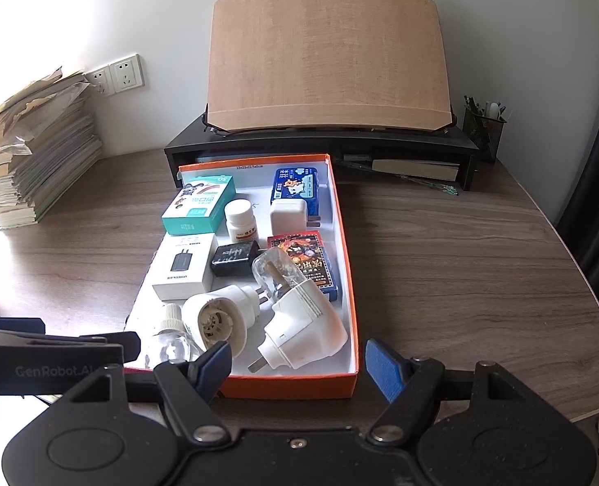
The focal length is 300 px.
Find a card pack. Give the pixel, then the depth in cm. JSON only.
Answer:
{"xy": [305, 258], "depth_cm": 30.8}

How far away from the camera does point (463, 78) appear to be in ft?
1.630

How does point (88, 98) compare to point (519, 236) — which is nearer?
point (519, 236)

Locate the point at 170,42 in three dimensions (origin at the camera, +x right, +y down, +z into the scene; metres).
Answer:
(-0.271, -0.438, 0.509)

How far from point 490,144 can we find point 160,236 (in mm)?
611

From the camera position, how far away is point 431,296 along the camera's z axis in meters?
0.287

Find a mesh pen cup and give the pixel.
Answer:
(483, 127)

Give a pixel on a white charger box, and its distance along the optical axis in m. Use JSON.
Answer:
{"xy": [184, 266], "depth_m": 0.298}

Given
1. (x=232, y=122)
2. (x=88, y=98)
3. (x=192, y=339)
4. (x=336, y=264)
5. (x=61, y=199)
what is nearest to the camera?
(x=192, y=339)

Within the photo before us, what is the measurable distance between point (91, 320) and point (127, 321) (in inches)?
2.24

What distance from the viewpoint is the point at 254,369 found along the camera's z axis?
222mm

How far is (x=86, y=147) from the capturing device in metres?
0.609

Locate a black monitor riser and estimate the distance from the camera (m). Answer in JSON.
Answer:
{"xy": [321, 145], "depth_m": 0.443}

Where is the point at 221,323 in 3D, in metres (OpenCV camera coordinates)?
(-0.059, 0.060, 0.221)

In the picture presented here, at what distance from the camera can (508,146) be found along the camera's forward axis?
57.0cm

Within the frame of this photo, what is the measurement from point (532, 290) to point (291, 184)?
1.084 feet

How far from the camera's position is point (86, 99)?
0.579m

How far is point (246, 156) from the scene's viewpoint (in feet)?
1.496

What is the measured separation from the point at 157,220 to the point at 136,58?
430 mm

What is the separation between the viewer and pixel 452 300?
0.920 feet

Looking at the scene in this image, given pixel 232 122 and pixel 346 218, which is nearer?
pixel 346 218

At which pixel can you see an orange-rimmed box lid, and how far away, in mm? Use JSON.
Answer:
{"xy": [344, 247], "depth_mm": 274}

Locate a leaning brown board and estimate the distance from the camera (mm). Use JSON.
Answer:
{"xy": [329, 63], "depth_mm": 420}
